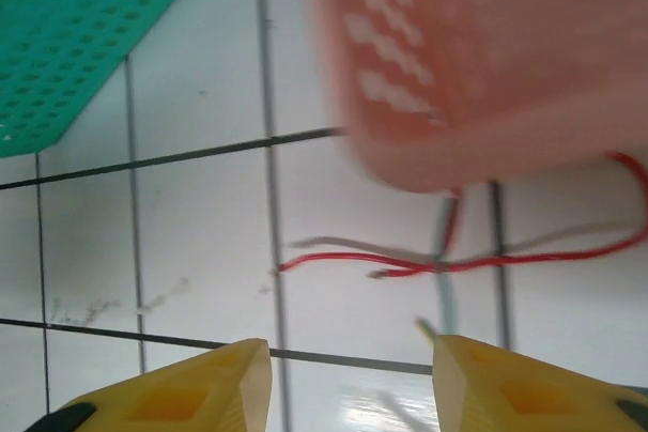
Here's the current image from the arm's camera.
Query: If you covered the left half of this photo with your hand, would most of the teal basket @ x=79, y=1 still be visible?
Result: No
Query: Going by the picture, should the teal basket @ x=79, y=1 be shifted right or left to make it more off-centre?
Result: Left
